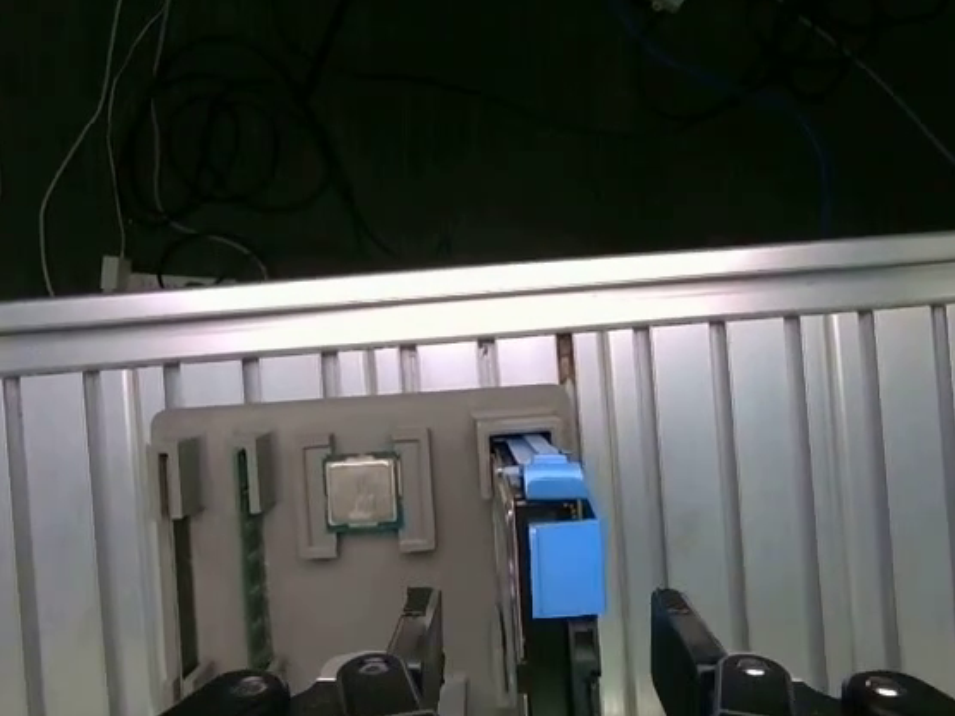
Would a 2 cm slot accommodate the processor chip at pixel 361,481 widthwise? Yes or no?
no

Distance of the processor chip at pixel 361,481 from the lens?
roughly 32.1 cm

